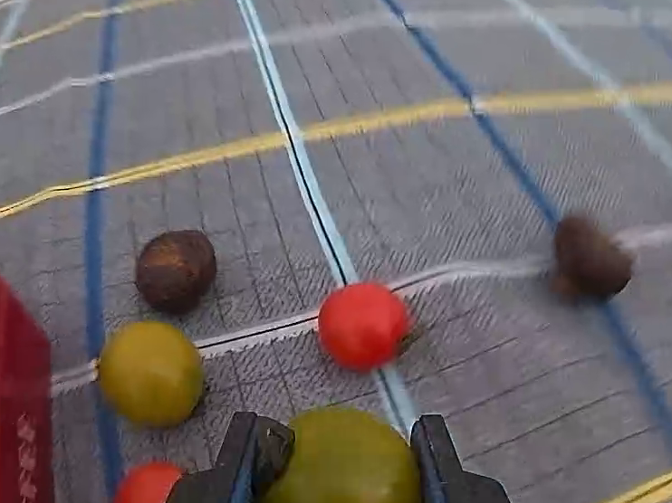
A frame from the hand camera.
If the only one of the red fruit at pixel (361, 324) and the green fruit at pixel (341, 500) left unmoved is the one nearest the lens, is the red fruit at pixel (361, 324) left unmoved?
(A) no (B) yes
A
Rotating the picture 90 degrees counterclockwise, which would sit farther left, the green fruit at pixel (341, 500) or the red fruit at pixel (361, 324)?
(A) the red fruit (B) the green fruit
A
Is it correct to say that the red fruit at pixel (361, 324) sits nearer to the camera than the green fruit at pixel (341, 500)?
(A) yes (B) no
B
